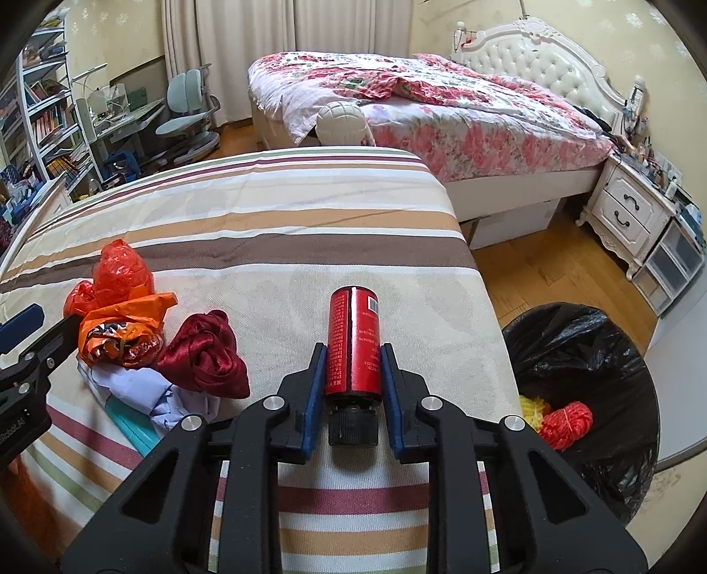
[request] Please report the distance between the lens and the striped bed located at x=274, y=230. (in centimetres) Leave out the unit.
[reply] 18.6
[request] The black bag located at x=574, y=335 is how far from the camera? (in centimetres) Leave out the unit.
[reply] 21.7
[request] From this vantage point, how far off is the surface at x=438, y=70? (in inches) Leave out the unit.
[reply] 55.7
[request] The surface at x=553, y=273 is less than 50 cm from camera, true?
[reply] No.
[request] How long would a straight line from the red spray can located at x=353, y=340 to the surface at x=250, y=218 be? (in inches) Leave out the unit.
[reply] 5.4
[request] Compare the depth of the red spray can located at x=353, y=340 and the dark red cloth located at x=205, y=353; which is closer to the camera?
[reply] dark red cloth
